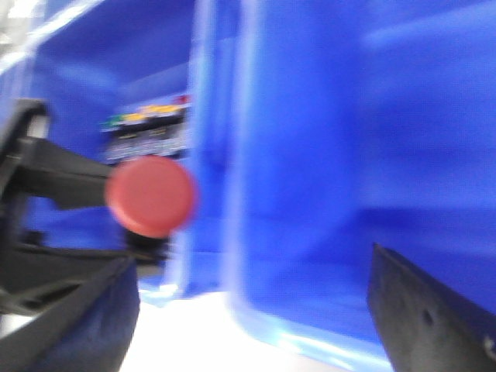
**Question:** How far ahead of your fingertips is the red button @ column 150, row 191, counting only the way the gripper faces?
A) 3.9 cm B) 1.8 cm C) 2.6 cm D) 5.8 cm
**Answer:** D) 5.8 cm

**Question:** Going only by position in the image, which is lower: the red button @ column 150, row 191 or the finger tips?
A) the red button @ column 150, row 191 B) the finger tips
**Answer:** B) the finger tips

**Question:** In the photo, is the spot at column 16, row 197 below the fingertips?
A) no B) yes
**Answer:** A) no

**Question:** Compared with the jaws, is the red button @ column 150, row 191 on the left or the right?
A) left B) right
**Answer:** A) left

